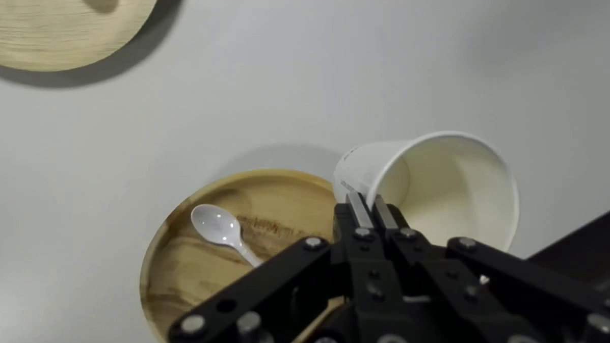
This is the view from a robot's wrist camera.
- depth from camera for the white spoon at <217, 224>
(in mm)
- 344 millimetres
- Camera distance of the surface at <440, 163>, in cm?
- 22.0 centimetres
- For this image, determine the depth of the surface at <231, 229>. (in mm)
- 349 millimetres
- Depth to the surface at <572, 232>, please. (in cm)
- 40.5 centimetres
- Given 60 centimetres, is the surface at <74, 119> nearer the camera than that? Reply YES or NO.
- YES
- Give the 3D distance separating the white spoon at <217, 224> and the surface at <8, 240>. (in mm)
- 215 millimetres
